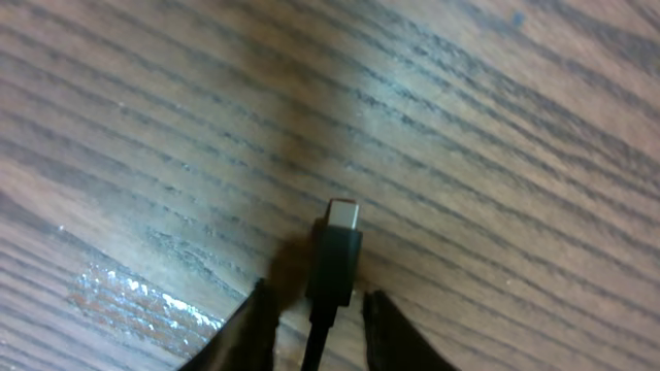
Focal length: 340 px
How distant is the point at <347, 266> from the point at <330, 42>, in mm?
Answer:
60 mm
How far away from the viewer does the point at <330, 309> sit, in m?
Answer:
0.096 m
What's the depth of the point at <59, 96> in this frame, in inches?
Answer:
3.2 in
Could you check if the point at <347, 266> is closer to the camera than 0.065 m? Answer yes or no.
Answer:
no
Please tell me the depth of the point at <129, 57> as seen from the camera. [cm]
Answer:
8.1 cm
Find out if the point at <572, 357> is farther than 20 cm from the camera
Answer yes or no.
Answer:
no
